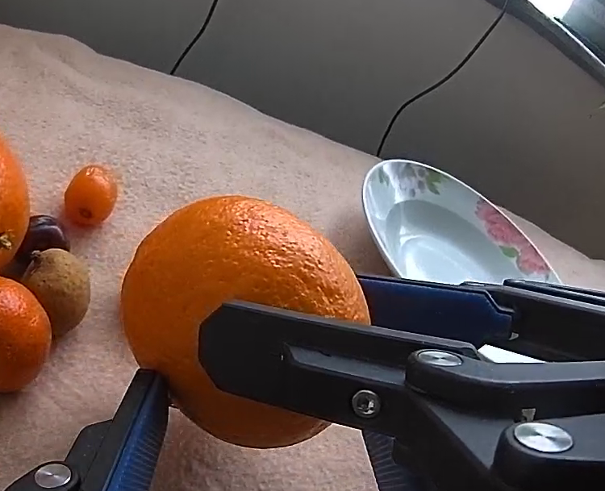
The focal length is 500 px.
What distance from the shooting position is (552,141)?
1.927 feet

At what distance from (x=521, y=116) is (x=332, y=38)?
0.860ft

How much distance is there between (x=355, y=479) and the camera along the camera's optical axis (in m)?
0.175

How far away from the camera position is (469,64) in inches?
19.70

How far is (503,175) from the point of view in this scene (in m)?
0.614

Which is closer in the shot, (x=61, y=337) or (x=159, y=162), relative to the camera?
(x=61, y=337)

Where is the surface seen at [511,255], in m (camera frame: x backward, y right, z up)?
(-0.347, 0.157, -0.007)

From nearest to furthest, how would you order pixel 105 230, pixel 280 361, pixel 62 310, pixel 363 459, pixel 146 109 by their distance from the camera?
pixel 280 361 → pixel 62 310 → pixel 363 459 → pixel 105 230 → pixel 146 109

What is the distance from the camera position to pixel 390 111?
52.5cm

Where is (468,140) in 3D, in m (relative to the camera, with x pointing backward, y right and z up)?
(-0.569, 0.202, 0.126)

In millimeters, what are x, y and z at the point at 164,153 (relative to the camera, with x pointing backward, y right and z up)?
(-262, -75, 51)

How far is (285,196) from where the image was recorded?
0.957 ft

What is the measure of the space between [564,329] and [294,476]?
10.4 centimetres

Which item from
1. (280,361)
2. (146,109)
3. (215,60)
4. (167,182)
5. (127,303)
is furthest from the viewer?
(215,60)

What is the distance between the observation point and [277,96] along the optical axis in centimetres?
49.5

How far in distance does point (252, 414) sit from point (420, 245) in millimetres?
232

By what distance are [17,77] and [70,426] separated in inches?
8.45

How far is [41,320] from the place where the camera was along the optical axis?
136 mm

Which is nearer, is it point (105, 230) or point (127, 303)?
point (127, 303)

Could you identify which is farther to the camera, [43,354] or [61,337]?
[61,337]

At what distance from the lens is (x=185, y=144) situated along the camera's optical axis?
0.275 m

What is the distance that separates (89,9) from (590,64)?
1.902 ft

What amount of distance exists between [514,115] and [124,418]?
0.582 m
